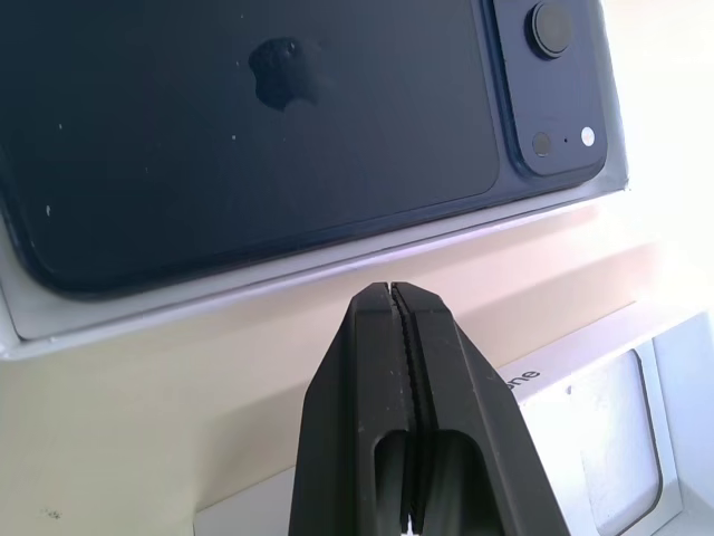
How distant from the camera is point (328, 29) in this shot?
118 mm

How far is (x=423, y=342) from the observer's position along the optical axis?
0.070m

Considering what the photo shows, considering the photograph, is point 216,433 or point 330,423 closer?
point 330,423

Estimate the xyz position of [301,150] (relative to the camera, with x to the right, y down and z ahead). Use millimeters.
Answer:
(-13, -31, 115)

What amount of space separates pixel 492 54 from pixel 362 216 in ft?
0.238

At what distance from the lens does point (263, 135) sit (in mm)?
111

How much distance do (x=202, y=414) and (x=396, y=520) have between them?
84mm

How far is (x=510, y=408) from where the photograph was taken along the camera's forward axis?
66 mm

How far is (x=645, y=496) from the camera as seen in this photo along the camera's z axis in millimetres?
209

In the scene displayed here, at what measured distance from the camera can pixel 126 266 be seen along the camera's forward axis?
0.101 m

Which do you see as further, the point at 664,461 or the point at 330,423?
the point at 664,461

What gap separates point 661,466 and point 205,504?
0.701 feet

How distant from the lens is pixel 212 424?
5.11 inches

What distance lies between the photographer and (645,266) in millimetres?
218

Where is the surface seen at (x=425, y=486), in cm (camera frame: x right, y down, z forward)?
(1.1, 3.1, 6.2)

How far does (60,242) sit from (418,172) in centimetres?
9.3

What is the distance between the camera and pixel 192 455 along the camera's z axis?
0.418ft

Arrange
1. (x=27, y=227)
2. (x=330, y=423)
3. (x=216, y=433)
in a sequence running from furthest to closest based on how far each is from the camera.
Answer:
(x=216, y=433)
(x=27, y=227)
(x=330, y=423)

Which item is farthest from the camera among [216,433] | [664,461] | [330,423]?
[664,461]

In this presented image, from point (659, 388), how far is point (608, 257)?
71mm

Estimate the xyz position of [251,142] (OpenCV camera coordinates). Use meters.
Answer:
(-0.025, -0.031, 0.110)

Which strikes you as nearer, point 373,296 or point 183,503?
point 373,296
